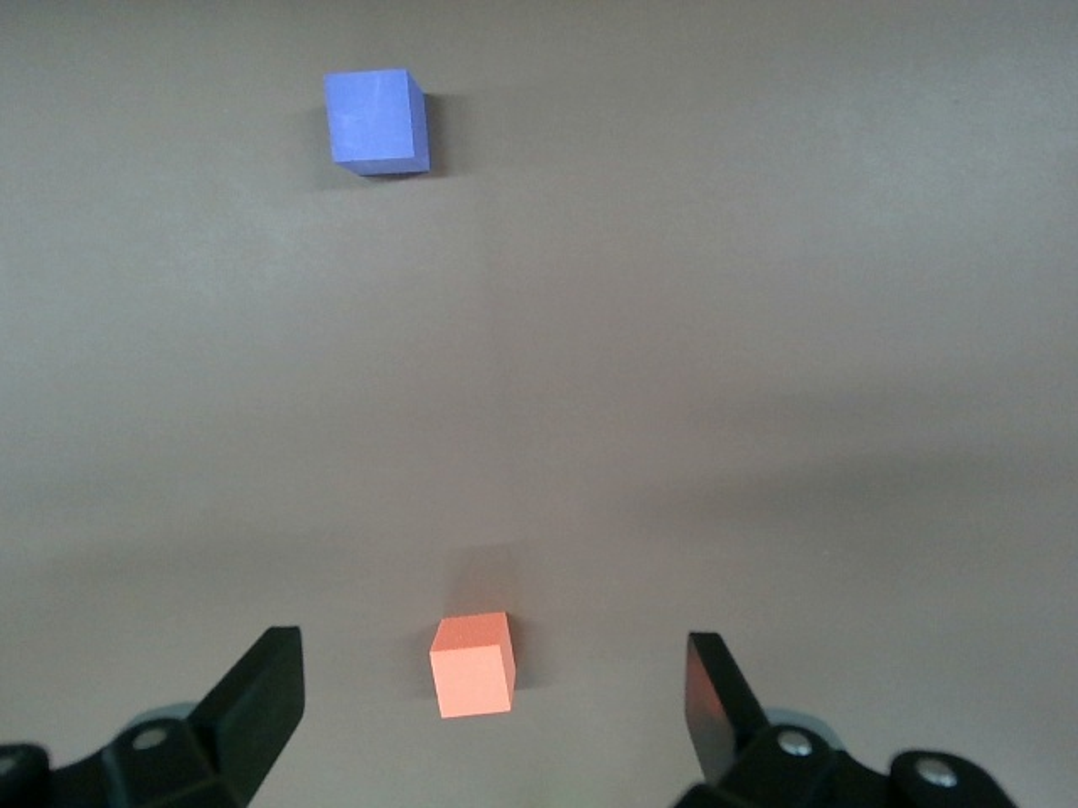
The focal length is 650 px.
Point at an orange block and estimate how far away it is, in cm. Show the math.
Position in the image: (474, 665)
Edge pixels: (468, 617), (477, 714)
Size in the image = sqrt((477 - 468)**2 + (714 - 617)**2) = 97 px
True size ~ 8.1 cm
Distance from the camera = focal length * true size / size in the image = 650 * 8.1 / 97 = 54.3 cm
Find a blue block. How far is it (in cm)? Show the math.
Position in the image: (376, 108)
Edge pixels: (329, 126), (425, 119)
Size in the image = sqrt((425 - 329)**2 + (126 - 119)**2) = 96 px
True size ~ 6.9 cm
Distance from the camera = focal length * true size / size in the image = 650 * 6.9 / 96 = 46.7 cm
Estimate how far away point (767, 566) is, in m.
0.59
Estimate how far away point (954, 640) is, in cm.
59.9
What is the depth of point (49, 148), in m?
0.52
